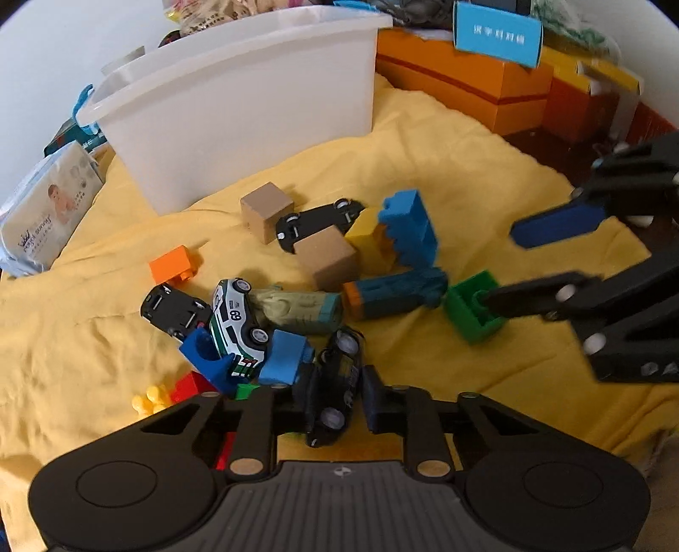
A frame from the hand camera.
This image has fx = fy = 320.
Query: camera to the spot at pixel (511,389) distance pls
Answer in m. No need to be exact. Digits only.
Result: 0.15
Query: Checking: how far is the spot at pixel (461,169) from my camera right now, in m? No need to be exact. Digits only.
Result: 0.25
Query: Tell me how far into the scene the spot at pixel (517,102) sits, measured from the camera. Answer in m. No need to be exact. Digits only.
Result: 0.27
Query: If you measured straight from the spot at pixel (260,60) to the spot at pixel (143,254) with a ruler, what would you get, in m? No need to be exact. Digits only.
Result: 0.18
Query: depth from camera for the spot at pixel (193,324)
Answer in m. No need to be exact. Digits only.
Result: 0.18
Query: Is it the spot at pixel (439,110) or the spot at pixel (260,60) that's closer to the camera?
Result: spot at pixel (260,60)
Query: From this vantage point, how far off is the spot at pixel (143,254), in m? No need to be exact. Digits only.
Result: 0.23
